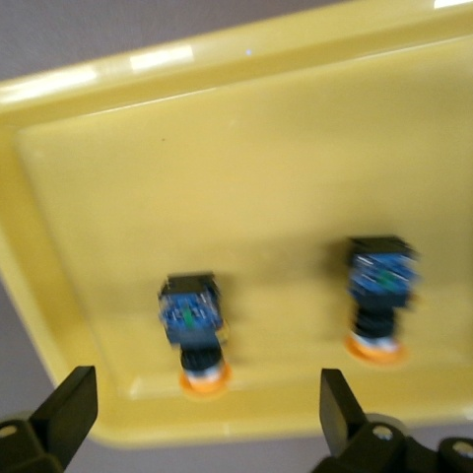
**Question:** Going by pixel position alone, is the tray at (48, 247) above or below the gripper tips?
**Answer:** above

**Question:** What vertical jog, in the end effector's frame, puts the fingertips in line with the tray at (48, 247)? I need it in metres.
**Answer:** 0.042 up

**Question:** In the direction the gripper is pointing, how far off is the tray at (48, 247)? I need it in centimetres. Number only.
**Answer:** 10.1

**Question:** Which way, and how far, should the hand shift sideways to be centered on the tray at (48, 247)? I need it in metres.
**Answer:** 0.117 to the left

